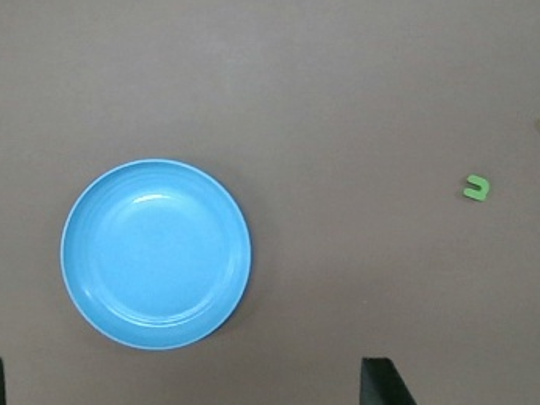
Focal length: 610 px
Operator: What's the depth of the surface at (287, 301) in this frame? I need it in cm. Roughly is fine.
Robot: 66 centimetres
Operator: More than 100 centimetres between the camera and the surface at (298, 70)?
Robot: Nope
Operator: In this picture, how far from the camera is the surface at (324, 38)? I need it in cm. Roughly is fine.
Robot: 64 centimetres
Operator: What's the camera's distance to the surface at (270, 92)? I need it in cm. Roughly is fine.
Robot: 64 centimetres
Operator: Find the distance between the surface at (298, 70) and the surface at (270, 92). I need it in cm. Roughly is fine.
Robot: 4 centimetres
Operator: Depth reading at the surface at (137, 284)? I need it in cm. Roughly is fine.
Robot: 64 centimetres
